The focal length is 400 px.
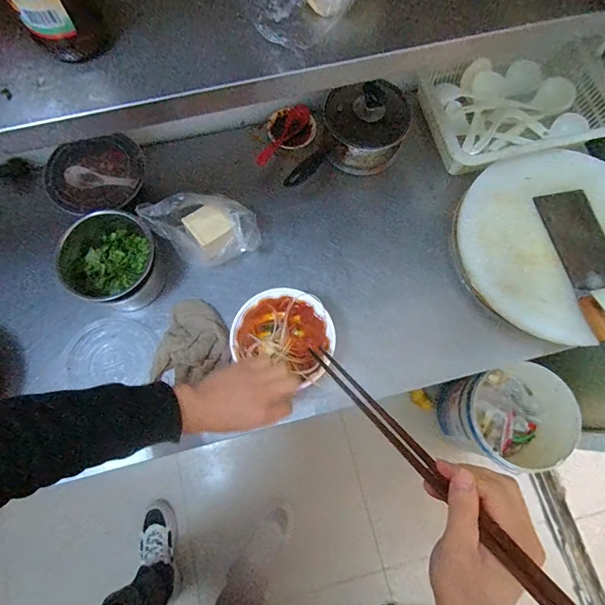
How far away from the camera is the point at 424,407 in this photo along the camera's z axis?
1.458 meters

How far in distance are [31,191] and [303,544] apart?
1.274 metres

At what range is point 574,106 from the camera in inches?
32.16

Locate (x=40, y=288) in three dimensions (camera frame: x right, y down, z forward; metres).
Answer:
(-0.474, -0.025, 0.702)

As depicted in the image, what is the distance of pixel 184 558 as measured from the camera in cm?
130.9

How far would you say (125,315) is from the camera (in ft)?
2.304

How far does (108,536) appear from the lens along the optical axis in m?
1.353

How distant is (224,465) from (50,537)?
599 millimetres

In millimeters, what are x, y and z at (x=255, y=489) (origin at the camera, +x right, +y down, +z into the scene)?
(-168, 657, 1397)

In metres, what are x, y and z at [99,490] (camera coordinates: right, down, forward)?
(-0.709, 0.653, 1.364)

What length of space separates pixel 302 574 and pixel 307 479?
0.281 m

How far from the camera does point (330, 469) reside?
138.1 cm

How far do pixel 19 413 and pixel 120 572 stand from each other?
134.4 cm

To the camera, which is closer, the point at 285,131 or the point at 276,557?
the point at 285,131

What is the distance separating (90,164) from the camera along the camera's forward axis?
2.297 ft

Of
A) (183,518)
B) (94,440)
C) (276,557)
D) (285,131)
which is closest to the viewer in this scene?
(94,440)

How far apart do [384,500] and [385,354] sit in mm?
879

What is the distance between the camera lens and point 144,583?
1.089 m

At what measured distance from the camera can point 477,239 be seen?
720mm

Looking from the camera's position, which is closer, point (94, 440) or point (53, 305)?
point (94, 440)

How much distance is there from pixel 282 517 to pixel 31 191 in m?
1.156

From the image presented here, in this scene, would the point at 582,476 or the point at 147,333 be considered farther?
the point at 582,476

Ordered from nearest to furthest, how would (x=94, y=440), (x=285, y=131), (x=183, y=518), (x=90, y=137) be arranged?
(x=94, y=440)
(x=90, y=137)
(x=285, y=131)
(x=183, y=518)
